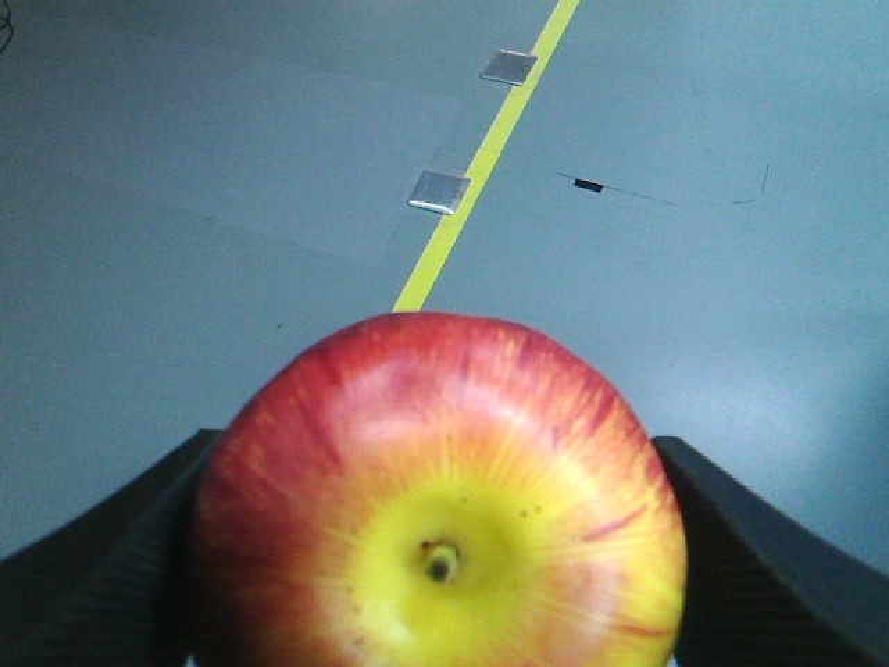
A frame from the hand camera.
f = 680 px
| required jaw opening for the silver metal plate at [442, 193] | 112 mm |
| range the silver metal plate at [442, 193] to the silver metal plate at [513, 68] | 435 mm |
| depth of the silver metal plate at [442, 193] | 1562 mm |
